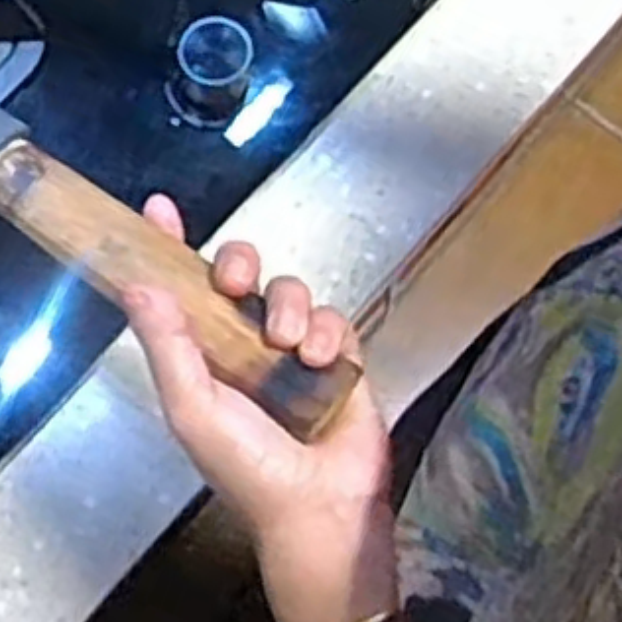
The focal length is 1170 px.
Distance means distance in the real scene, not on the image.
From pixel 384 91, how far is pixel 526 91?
8.3 cm

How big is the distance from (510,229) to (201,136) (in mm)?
915

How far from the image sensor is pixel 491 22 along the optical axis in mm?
714

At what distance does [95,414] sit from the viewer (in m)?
0.638

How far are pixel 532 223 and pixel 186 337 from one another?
3.723ft

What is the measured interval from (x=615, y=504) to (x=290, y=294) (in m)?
0.170

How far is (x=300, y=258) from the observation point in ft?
2.194

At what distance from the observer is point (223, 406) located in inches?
17.94

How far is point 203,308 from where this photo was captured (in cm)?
46.7

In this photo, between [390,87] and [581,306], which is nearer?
[581,306]

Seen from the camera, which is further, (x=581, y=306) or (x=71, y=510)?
(x=71, y=510)

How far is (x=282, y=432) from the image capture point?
46.0 cm

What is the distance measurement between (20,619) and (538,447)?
12.96 inches

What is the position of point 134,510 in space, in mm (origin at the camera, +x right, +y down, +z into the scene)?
(-94, 106, 629)

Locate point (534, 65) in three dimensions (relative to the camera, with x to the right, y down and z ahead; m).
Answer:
(0.132, -0.147, 0.709)

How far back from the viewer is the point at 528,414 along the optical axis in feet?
1.311

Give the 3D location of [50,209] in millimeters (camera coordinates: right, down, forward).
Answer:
(-110, -42, 484)

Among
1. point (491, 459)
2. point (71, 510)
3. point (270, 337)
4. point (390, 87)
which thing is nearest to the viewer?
point (491, 459)

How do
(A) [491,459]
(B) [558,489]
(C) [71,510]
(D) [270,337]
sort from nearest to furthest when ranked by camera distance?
(B) [558,489], (A) [491,459], (D) [270,337], (C) [71,510]

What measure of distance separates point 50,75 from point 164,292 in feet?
0.839

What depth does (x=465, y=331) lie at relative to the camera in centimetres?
149.4

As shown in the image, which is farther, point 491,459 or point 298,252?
point 298,252

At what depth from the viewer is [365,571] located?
0.450m
